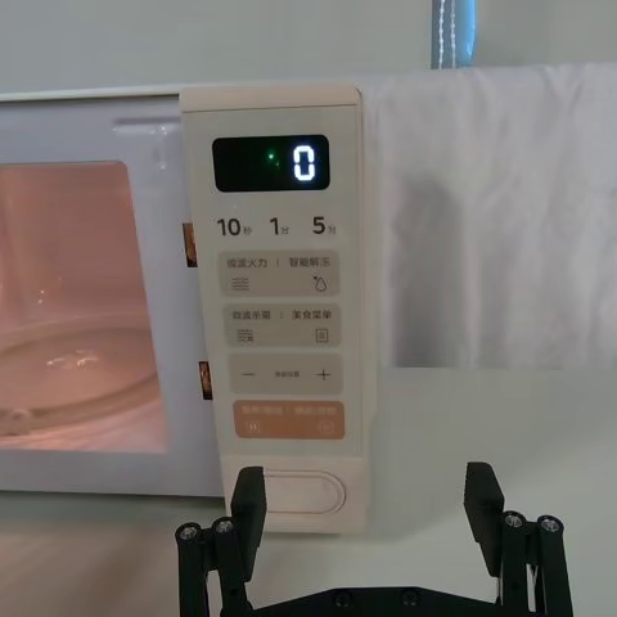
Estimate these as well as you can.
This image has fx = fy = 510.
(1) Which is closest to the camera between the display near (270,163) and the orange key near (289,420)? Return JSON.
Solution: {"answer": "display"}
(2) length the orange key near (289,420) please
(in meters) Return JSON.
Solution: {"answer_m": 0.059}
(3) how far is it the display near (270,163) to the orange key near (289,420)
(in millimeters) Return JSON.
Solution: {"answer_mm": 131}
